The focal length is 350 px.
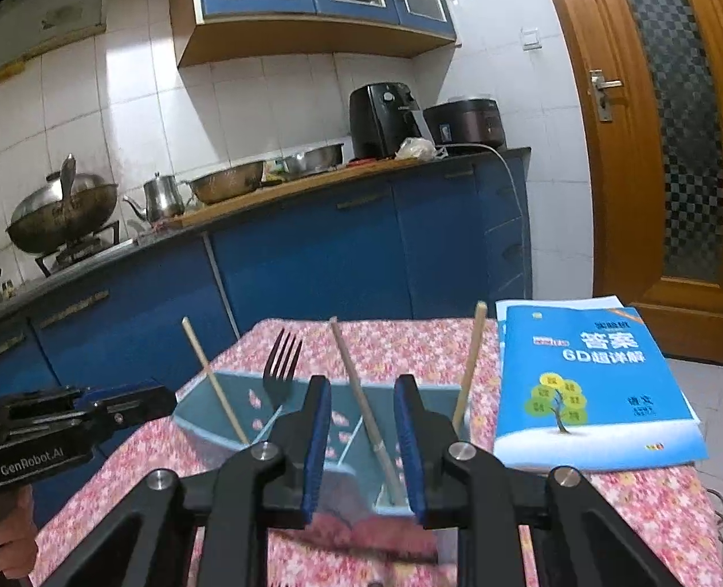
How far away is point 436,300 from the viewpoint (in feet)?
3.403

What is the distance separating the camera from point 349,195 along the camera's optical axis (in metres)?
0.778

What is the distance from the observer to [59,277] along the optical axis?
43.4 cm

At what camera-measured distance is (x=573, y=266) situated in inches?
50.34

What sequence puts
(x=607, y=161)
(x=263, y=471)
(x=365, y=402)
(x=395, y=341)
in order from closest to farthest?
(x=263, y=471) < (x=365, y=402) < (x=395, y=341) < (x=607, y=161)

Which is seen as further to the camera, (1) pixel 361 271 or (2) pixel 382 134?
(2) pixel 382 134

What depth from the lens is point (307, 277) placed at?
29.58 inches

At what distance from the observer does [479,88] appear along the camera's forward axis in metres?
1.271

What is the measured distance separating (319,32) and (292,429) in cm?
126.4

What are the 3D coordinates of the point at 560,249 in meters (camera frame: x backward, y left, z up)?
(-1.303, -0.833, 0.184)

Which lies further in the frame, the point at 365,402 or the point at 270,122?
the point at 270,122

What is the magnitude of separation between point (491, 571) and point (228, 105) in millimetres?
1279

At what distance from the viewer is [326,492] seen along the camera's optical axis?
15.8 cm

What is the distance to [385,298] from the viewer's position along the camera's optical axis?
0.905 m

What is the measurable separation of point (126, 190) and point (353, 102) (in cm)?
80.5

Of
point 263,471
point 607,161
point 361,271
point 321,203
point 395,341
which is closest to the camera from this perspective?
point 263,471

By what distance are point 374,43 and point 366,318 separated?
1.109 metres

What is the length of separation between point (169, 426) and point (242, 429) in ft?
0.561

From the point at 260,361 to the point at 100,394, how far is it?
318 millimetres

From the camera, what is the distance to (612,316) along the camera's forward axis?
37.7 centimetres

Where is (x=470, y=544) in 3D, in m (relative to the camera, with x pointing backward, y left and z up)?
(-0.050, -0.020, -0.046)

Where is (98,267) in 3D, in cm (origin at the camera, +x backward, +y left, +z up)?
(-46.2, 43.5, 4.4)
